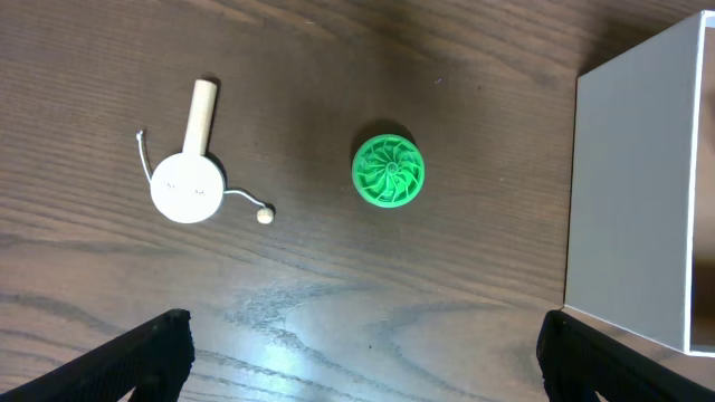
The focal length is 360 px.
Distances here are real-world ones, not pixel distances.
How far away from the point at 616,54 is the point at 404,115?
18.8 centimetres

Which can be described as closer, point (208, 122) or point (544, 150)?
point (208, 122)

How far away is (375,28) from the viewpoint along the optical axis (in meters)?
0.283

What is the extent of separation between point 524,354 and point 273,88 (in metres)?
0.286

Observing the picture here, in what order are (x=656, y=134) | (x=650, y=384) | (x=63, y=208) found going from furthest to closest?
1. (x=63, y=208)
2. (x=656, y=134)
3. (x=650, y=384)

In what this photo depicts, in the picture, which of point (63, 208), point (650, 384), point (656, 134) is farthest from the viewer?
point (63, 208)

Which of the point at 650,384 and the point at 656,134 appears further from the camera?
the point at 656,134

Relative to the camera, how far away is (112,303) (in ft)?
0.857

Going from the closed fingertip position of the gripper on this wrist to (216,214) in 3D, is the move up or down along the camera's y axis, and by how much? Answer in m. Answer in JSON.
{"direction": "up", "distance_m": 0.024}

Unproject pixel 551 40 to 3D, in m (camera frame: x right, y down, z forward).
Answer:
(0.157, -0.132, 0.295)

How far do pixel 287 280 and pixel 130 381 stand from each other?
0.665 feet

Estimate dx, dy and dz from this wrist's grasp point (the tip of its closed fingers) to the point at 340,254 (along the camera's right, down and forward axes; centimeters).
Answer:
(-1.4, 0.6, 18.1)

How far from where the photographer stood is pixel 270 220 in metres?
0.272

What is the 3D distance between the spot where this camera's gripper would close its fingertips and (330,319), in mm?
189

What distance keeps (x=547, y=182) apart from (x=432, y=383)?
7.22 inches

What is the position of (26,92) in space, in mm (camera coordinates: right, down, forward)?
(-242, -80, 261)

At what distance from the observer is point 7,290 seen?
25.6 cm

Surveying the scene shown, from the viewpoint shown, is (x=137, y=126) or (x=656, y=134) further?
(x=137, y=126)

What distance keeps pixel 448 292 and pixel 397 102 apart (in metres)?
0.153

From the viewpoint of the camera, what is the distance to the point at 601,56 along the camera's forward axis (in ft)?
0.979

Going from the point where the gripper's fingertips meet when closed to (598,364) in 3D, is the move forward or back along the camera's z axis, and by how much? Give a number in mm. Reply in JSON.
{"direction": "back", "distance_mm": 23}

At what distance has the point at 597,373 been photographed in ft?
0.238

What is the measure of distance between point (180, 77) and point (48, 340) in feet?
0.695

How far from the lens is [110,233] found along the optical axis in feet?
0.861

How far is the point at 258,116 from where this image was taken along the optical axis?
27.4cm

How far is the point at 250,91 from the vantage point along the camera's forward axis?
27.4 centimetres

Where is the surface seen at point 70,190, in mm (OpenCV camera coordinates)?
(-211, -8, 261)
